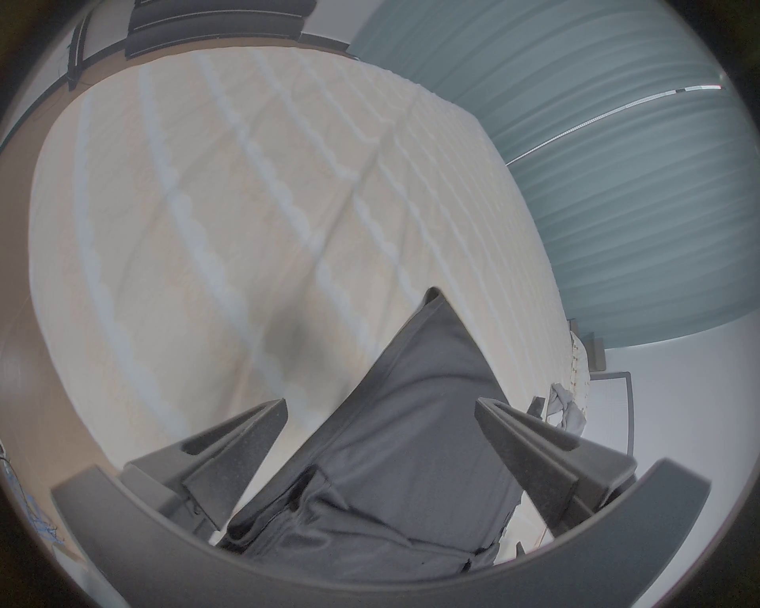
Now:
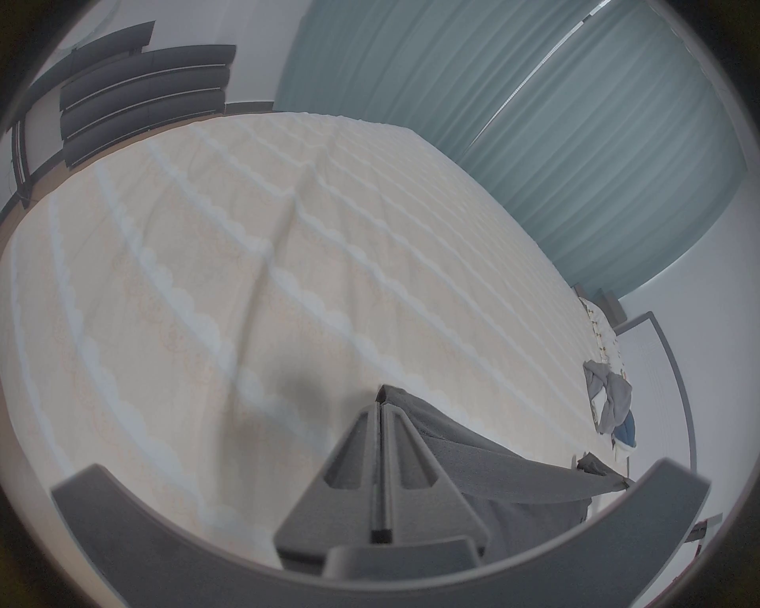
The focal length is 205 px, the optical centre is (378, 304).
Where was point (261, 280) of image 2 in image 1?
[345, 200]
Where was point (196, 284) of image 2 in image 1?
[295, 184]
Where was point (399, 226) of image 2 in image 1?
[446, 201]
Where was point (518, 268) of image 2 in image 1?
[526, 277]
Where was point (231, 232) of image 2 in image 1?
[326, 155]
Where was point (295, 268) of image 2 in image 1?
[369, 202]
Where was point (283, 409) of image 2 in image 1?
[342, 296]
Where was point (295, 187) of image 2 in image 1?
[377, 138]
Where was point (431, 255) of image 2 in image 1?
[463, 234]
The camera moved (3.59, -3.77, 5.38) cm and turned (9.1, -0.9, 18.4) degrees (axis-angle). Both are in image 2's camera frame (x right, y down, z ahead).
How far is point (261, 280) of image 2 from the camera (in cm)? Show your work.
Same point in image 1: (345, 200)
Lens distortion: too large to triangulate
Depth by eye ≈ 14.5 cm
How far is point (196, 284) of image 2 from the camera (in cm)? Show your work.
Same point in image 1: (295, 184)
Lens distortion: too large to triangulate
Depth by eye ≈ 11.9 cm
